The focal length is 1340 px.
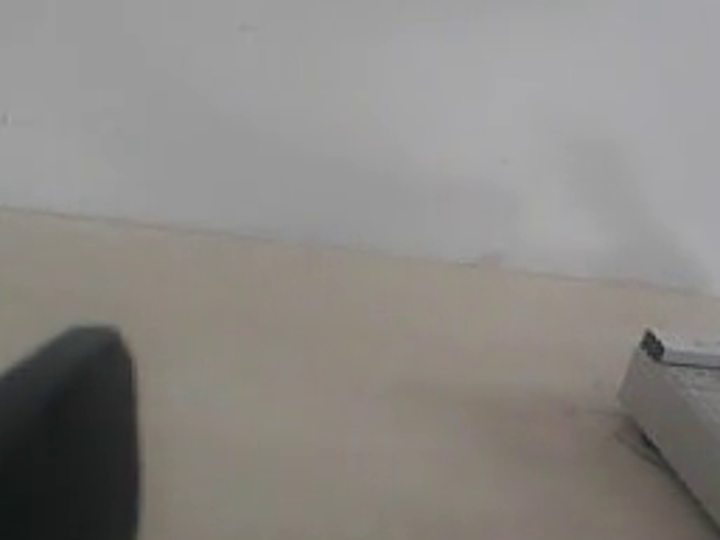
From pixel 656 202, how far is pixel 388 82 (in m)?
0.194

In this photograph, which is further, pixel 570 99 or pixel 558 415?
pixel 570 99

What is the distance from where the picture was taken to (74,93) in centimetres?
67.0

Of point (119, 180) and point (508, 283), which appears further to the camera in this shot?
point (508, 283)

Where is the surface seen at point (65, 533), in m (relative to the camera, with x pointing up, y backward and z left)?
(-0.019, -0.106, 0.021)

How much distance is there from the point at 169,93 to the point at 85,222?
78mm

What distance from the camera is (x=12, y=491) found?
3.79 inches

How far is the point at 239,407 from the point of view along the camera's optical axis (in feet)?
1.919

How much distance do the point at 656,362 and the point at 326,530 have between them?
199mm

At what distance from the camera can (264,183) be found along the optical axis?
721mm

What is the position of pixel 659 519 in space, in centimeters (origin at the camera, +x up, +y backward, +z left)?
(-10.8, -59.1, -13.0)

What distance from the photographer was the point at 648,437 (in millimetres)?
639

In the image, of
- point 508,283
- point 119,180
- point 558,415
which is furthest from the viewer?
point 508,283

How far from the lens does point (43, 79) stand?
664 millimetres

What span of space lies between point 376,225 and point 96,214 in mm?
149

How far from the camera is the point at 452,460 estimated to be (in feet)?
1.940

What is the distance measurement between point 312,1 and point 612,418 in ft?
0.836

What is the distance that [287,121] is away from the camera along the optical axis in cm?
70.5

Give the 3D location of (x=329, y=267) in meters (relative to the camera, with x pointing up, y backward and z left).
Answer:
(0.002, -0.725, 0.016)

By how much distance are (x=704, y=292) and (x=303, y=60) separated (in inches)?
12.31

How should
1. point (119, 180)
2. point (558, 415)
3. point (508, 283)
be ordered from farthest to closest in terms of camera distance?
point (508, 283), point (119, 180), point (558, 415)

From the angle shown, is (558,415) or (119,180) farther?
(119,180)

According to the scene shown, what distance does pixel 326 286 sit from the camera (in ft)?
2.309
